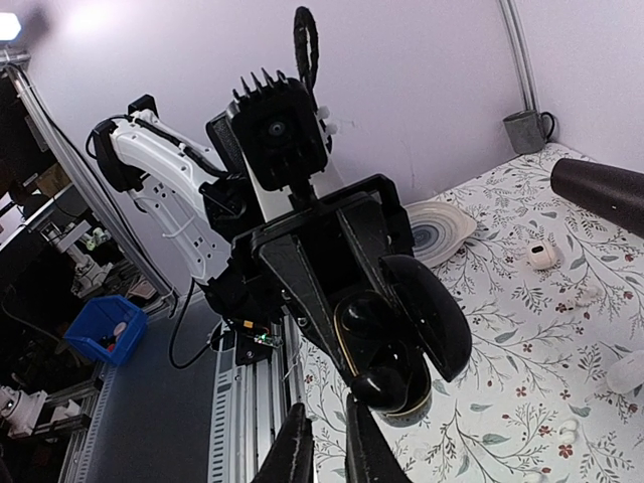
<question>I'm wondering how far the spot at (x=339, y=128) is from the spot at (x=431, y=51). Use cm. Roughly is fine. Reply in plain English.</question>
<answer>From the spot at (x=431, y=51) to the spot at (x=339, y=128) it is 26 centimetres.</answer>
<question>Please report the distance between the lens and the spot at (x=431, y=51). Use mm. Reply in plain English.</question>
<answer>The range from the camera to the spot at (x=431, y=51) is 626 millimetres.</answer>
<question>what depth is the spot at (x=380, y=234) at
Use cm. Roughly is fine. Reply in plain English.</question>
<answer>Measured from the camera, the spot at (x=380, y=234) is 16 centimetres away.</answer>
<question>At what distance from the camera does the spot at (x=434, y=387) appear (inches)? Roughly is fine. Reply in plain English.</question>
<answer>The spot at (x=434, y=387) has a depth from the camera of 15 inches.</answer>
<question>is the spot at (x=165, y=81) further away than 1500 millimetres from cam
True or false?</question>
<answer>false</answer>
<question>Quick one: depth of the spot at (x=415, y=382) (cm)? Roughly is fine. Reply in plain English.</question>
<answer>The spot at (x=415, y=382) has a depth from the camera of 10 centimetres.</answer>
